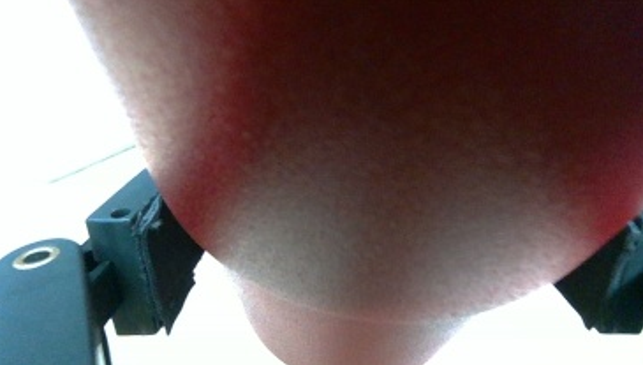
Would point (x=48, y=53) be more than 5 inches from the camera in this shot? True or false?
true
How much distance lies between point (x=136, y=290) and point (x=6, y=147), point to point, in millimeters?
192 millimeters
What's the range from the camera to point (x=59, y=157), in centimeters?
20.5 centimeters
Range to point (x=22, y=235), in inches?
6.9 inches
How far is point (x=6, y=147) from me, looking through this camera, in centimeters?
21.0 centimeters
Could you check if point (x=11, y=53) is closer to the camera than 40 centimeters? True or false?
true
